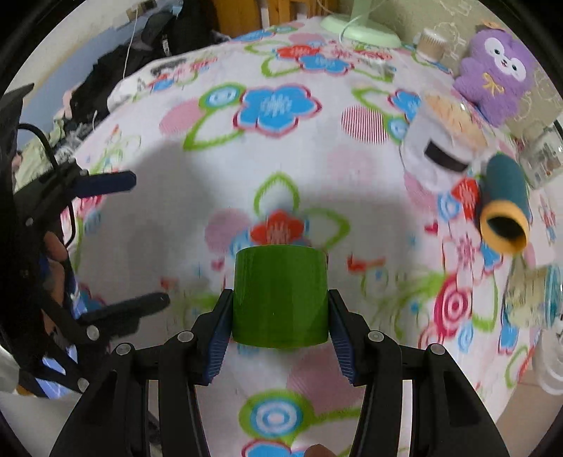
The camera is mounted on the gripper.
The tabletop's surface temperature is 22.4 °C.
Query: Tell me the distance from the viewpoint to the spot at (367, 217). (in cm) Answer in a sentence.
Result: From the viewpoint of this photo, the spot at (367, 217) is 16.0 cm away.
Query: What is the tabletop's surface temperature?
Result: 22.4 °C
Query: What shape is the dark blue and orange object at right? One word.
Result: Cylindrical
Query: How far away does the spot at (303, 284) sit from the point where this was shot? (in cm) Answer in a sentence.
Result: The camera sees the spot at (303, 284) at a depth of 9.5 cm.
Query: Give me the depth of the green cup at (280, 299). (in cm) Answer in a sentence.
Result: The green cup at (280, 299) is at a depth of 9.2 cm.
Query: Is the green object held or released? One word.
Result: Held
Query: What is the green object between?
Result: The black gripper fingers
